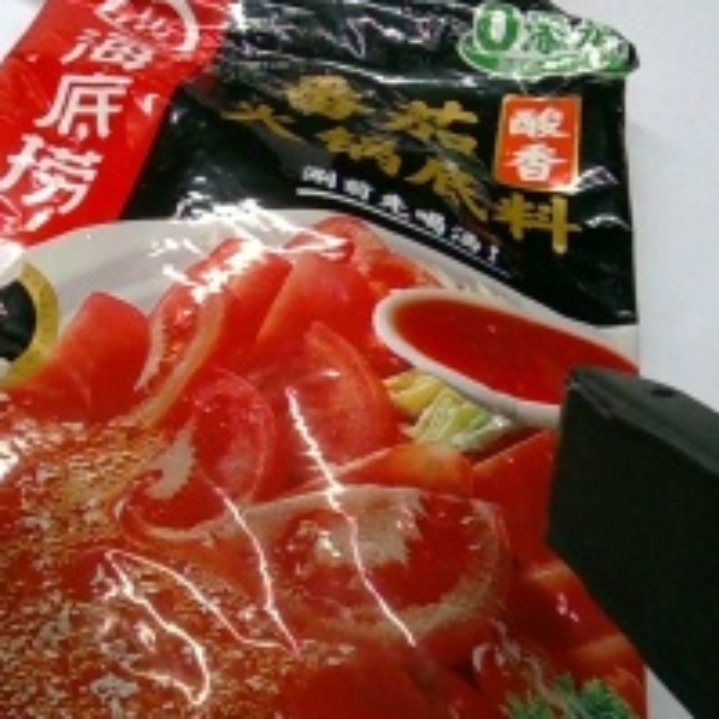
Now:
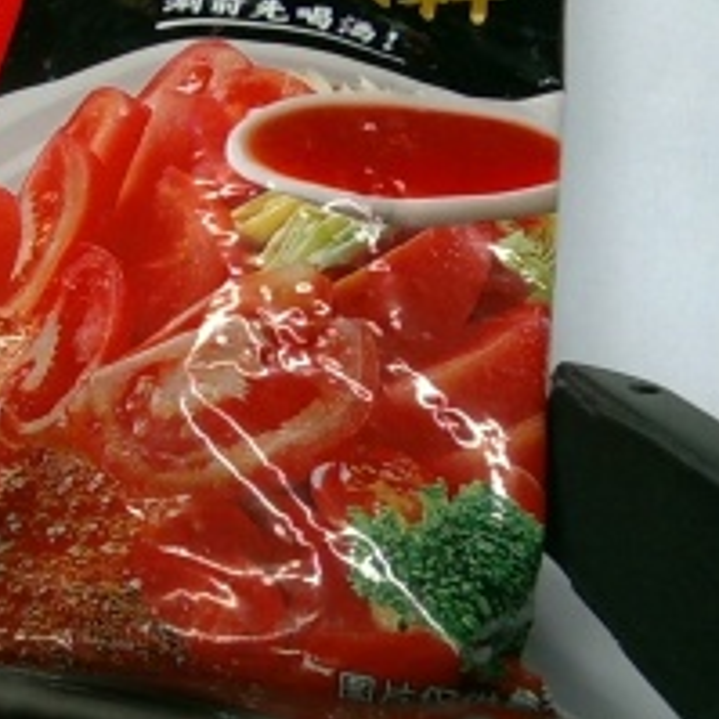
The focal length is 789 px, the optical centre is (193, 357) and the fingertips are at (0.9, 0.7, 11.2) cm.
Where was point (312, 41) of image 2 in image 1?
[429, 241]
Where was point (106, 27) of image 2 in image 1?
[241, 179]
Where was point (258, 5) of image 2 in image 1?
[383, 197]
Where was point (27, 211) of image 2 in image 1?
[157, 331]
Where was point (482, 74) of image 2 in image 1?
[569, 298]
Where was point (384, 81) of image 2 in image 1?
[496, 289]
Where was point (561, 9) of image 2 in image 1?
[631, 249]
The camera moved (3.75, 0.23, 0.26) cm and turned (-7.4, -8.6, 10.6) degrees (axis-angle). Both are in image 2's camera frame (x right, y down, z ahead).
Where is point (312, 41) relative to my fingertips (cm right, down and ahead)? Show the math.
In image 1: (429, 241)
Lens distortion: small
Corrected for the turn = (429, 241) rotated by (7.4, 8.6, -10.6) degrees = (537, 67)
Parallax in x = 537 - 312 = 225 px
Pixels from centre = 537 - 193 = 344 px
Depth = (focal length * move right - pixels from centre * move ahead) / parallax = (789 * 3.75 - 344 * 0.26) / 225 = (2958.75 - 89.44) / 225 = 2869.31 / 225 = 12.8 cm
Right of the camera = (x - centre x) * depth / focal length = (312 - 193) * 12.8 / 789 = 1.9 cm
Down from the camera = (y - centre y) * depth / focal length = (41 - 357) * 12.8 / 789 = -5.1 cm
From the fingertips = (right, down, depth) - fingertips = (1.9, -5.1, 12.8) - (0.9, 0.7, 11.2) = (1.0, -5.8, 1.6) cm
Between the fingers? no
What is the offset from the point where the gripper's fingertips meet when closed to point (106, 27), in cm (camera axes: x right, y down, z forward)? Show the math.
In image 1: (241, 179)
Lens distortion: small
Corrected for the turn = (241, 179) rotated by (7.4, 8.6, -10.6) degrees = (320, 47)
Parallax in x = 320 - 106 = 214 px
Pixels from centre = 320 - 193 = 127 px
Depth = (focal length * move right - pixels from centre * move ahead) / parallax = (789 * 3.75 - 127 * 0.26) / 214 = (2958.75 - 33.02) / 214 = 2925.73 / 214 = 13.7 cm
Right of the camera = (x - centre x) * depth / focal length = (106 - 193) * 13.7 / 789 = -1.5 cm
Down from the camera = (y - centre y) * depth / focal length = (27 - 357) * 13.7 / 789 = -5.7 cm
From the fingertips = (right, down, depth) - fingertips = (-1.5, -5.7, 13.7) - (0.9, 0.7, 11.2) = (-2.4, -6.4, 2.5) cm
Between the fingers? no
